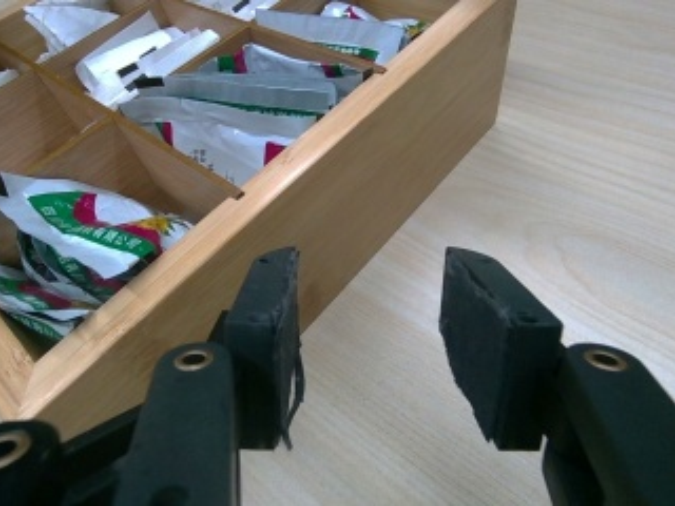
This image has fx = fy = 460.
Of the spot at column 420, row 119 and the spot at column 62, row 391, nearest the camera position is the spot at column 62, row 391.
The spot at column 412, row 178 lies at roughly 8 inches from the camera.
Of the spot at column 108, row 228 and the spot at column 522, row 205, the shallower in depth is the spot at column 108, row 228.
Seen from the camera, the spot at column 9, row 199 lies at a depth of 5 inches.
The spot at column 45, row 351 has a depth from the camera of 5 inches.
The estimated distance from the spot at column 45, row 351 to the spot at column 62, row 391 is 1 inch.
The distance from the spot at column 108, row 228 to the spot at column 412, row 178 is 5 inches.
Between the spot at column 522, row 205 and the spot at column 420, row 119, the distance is 3 inches.
